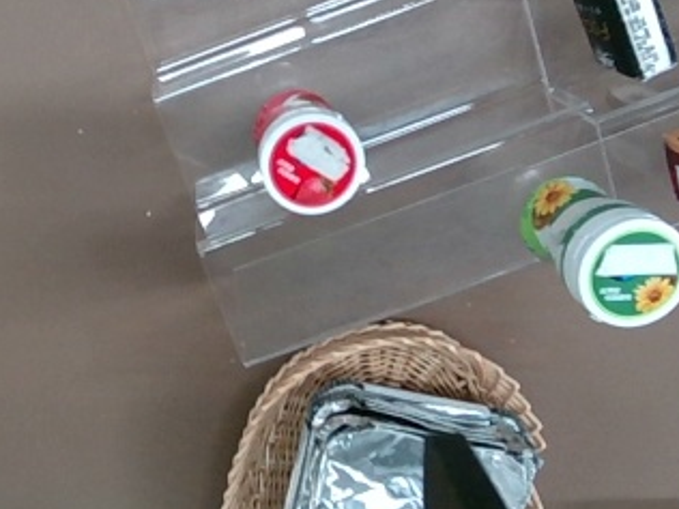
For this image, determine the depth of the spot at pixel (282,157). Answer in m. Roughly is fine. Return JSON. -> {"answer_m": 0.41}
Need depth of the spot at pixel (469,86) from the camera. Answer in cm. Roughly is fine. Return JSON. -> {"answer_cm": 59}
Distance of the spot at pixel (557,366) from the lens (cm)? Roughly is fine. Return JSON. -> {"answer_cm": 68}
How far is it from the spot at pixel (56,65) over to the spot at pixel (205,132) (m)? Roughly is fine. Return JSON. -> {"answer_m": 0.11}
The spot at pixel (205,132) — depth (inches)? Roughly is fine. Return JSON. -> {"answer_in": 23}
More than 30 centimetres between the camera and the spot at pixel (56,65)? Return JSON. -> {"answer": true}
